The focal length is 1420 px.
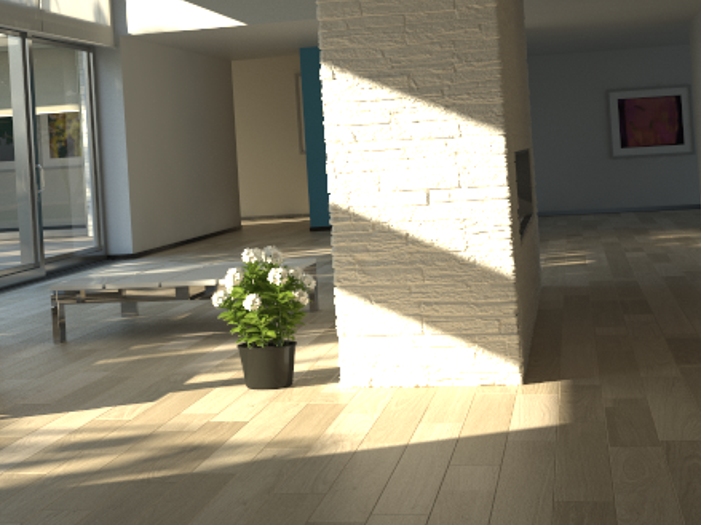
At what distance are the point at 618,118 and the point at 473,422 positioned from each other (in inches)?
513

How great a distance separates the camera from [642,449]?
4.37 metres

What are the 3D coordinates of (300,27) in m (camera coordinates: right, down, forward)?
(-0.49, -2.36, 14.15)

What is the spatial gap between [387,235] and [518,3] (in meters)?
2.79

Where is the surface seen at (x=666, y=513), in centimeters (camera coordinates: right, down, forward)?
(76, 60, 364)

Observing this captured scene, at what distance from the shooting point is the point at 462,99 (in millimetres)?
5503

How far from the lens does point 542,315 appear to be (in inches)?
305

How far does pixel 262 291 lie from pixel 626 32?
974cm

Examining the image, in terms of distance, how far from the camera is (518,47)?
25.0 ft

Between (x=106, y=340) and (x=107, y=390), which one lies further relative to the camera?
(x=106, y=340)

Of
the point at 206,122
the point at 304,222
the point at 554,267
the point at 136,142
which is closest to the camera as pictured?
the point at 554,267

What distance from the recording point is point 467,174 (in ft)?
18.1

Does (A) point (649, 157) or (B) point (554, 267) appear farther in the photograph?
(A) point (649, 157)

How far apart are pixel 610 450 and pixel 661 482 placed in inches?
16.4

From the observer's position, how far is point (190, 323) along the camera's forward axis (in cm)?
812

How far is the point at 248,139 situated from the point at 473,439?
653 inches

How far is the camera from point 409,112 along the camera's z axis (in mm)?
5539

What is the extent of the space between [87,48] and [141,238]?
6.50ft

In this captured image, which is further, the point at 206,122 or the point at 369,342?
the point at 206,122

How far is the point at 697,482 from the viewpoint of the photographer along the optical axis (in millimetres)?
3940

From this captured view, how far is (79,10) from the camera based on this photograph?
1261 cm

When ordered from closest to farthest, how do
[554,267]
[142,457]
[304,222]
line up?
[142,457] < [554,267] < [304,222]

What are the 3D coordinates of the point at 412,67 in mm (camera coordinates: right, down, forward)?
(242, -756, 5521)
